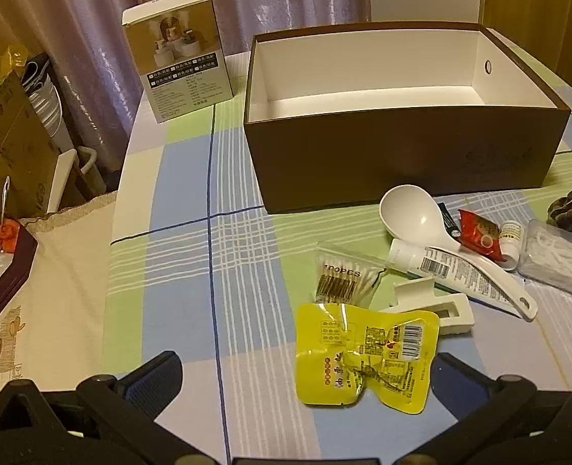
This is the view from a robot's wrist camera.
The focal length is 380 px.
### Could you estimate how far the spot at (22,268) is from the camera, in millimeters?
Roughly 780 mm from the viewpoint.

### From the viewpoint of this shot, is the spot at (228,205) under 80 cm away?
Yes.

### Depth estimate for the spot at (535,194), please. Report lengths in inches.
15.3 in or so.

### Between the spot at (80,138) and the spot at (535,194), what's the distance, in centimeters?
approx 149.2 cm

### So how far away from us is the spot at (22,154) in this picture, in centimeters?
The depth is 95.4 cm.

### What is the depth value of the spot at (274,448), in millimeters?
259 mm or so.

